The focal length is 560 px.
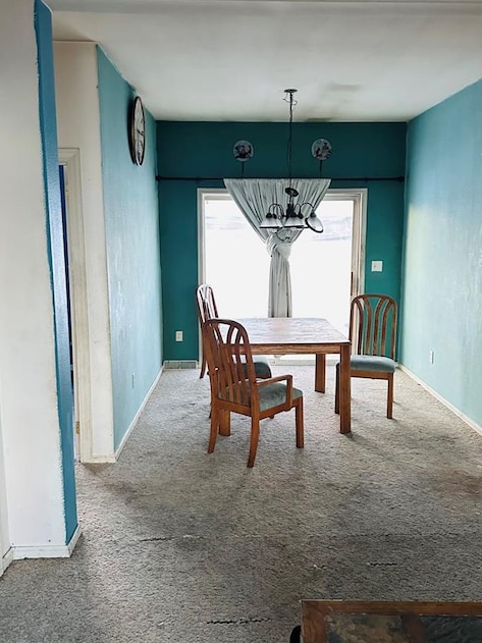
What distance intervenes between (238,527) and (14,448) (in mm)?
1113

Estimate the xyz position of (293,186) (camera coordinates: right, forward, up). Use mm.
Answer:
(552, 5741, 1395)

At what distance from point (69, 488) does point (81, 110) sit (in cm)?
211

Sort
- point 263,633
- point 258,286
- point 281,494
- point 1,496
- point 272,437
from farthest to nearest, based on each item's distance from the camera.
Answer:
point 258,286, point 272,437, point 281,494, point 1,496, point 263,633

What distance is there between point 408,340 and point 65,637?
4.42m

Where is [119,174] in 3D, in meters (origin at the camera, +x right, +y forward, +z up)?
(-0.83, 3.85, 1.01)

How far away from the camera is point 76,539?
267cm

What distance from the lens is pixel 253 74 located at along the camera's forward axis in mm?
3963

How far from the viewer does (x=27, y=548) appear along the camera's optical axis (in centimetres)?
255

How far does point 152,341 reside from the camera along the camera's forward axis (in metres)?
5.32

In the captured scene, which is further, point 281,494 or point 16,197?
point 281,494

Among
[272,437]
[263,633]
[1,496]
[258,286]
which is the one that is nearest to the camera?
[263,633]

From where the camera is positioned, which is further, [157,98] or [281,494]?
[157,98]

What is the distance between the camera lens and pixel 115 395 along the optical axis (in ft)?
11.9

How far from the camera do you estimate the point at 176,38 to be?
10.4ft

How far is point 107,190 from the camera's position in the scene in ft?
11.3

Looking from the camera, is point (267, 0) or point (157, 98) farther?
point (157, 98)

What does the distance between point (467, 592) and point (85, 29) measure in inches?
129

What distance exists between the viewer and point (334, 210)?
6084mm

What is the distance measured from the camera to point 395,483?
322cm

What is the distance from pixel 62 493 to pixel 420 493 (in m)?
1.90

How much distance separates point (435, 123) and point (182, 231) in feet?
8.83

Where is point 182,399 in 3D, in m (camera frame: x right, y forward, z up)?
(-0.50, 4.89, -0.68)
